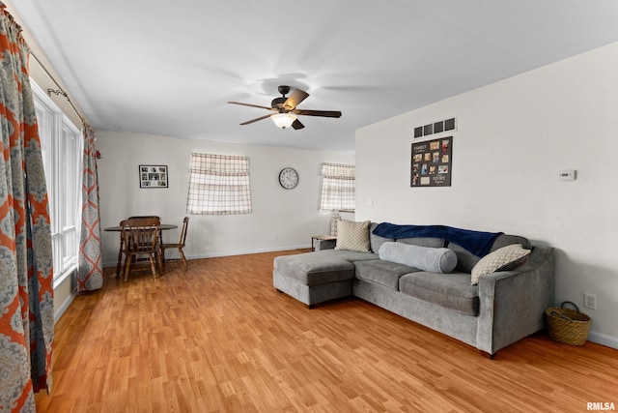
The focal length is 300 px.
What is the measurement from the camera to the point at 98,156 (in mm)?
4375

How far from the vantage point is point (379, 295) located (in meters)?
3.15

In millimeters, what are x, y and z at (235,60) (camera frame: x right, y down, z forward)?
(-634, -1252, 2568)

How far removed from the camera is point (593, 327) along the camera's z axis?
8.16ft

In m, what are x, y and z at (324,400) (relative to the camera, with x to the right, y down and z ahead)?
(0.09, 1.14, 1.76)

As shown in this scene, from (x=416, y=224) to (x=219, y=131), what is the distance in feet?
11.6

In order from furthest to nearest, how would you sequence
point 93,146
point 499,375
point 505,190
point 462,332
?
point 93,146, point 505,190, point 462,332, point 499,375

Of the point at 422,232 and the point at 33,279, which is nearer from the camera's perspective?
the point at 33,279

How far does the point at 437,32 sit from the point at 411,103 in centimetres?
160

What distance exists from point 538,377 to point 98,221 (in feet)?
16.1

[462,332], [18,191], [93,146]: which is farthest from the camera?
[93,146]

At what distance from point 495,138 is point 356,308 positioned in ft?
7.58

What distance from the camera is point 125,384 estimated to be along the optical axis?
6.30 feet

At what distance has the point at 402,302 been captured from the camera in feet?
9.49

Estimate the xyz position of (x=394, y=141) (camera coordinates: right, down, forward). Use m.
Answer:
(1.23, -0.93, 4.30)

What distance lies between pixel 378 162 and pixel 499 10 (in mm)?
2781

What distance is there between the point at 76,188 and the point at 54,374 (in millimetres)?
2737

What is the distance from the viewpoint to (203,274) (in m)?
4.68

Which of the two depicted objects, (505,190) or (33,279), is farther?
(505,190)

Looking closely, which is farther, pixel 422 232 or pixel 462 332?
pixel 422 232

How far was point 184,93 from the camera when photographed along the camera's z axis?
3.34m

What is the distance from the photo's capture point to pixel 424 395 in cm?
181

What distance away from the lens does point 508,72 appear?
2.82m
